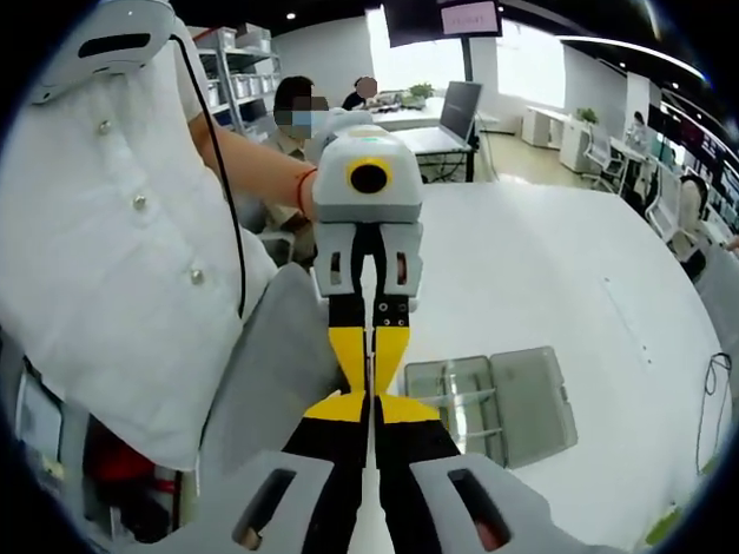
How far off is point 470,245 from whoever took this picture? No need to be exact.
52 cm

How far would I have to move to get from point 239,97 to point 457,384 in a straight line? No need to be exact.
247 cm

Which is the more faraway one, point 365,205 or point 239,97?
point 239,97

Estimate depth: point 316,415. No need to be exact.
8 cm

